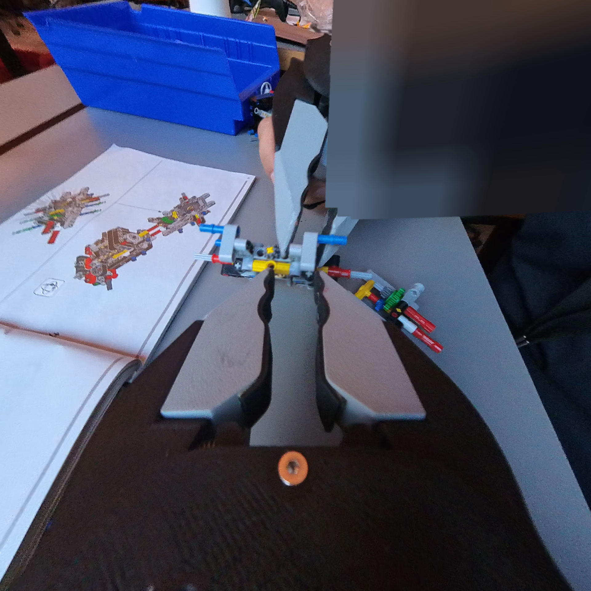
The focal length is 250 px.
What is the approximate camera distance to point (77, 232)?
23.6 cm

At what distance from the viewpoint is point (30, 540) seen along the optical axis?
0.370ft

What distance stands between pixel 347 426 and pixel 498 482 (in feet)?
0.110

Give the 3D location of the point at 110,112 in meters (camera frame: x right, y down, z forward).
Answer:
(-0.304, -0.300, 0.407)

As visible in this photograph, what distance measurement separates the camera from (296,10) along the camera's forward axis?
0.638 m

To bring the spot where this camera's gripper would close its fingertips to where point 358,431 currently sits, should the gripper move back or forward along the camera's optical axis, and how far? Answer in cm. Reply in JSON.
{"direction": "back", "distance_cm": 9.3}

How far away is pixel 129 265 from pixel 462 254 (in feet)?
1.103

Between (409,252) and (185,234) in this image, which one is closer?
(185,234)

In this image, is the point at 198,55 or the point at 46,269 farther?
the point at 198,55

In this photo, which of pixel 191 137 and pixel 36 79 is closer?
pixel 191 137

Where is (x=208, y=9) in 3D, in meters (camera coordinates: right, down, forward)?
(-0.172, -0.565, 0.489)

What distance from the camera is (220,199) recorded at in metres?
0.287

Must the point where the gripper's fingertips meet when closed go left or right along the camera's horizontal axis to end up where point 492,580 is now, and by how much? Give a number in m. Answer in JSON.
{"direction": "right", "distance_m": 0.030}

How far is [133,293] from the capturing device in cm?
20.2

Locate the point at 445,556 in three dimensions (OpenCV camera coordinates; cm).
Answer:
(2.4, 4.2, 4.0)

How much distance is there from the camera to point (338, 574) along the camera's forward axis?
0.125ft

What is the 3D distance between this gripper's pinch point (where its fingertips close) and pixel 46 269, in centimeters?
21.6

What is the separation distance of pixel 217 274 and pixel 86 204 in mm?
171

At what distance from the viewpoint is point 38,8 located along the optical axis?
2.480 meters

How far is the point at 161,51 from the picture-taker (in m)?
0.321

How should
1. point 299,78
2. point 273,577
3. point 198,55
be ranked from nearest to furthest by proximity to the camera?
point 273,577, point 299,78, point 198,55

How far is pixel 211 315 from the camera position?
97 mm

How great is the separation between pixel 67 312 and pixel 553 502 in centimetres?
34.7

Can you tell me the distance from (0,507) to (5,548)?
1.9cm

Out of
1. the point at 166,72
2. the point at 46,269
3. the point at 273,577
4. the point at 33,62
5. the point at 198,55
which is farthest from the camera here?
the point at 33,62

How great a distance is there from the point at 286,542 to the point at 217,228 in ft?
0.465

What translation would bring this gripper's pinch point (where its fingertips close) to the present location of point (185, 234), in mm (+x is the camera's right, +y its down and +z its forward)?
(-110, -46, 96)
